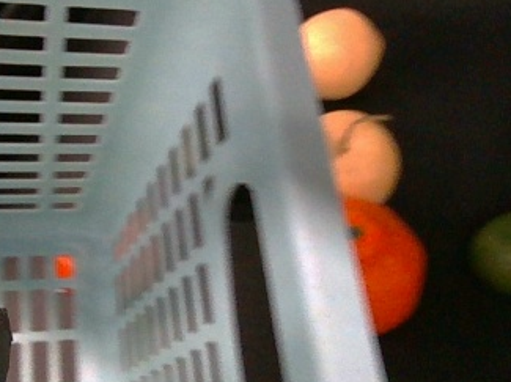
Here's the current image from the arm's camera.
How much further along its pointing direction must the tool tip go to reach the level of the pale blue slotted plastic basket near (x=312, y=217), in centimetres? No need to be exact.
7

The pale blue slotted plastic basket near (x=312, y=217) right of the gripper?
Yes.

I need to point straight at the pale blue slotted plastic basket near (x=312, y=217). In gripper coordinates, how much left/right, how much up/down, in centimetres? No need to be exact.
right 2; down 2

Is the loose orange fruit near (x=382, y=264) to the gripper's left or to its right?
right

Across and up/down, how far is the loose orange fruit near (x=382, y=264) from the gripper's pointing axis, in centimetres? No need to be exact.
right 10; down 17

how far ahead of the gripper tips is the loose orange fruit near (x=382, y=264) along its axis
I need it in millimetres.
244

